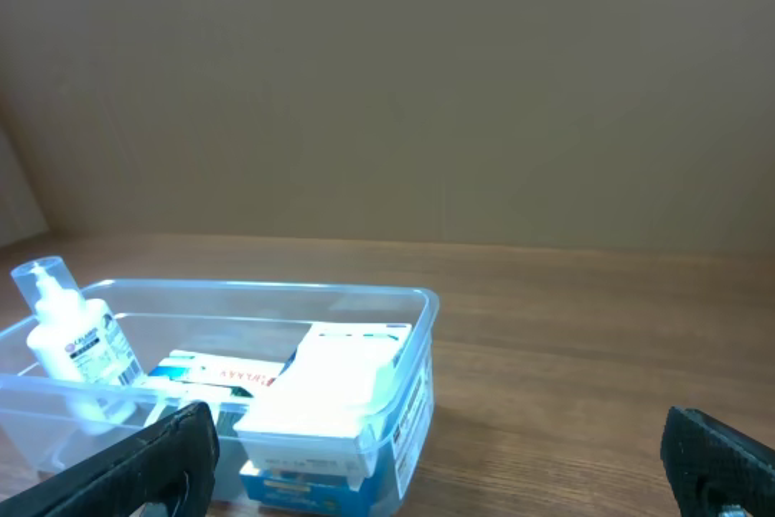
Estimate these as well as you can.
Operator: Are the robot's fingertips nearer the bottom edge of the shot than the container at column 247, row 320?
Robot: yep
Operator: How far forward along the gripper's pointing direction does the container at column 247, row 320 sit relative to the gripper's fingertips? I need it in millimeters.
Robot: around 267 millimeters
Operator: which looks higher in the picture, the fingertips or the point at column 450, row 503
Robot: the fingertips
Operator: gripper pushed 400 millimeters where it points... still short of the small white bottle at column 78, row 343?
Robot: nope
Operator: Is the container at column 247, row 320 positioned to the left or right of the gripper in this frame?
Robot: left
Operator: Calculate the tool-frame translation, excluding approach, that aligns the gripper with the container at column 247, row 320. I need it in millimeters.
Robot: 177 millimeters to the left, 144 millimeters down
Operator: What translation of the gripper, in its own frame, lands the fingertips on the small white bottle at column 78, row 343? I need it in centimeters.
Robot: 27.4 centimeters to the left, 12.6 centimeters down, 20.6 centimeters forward
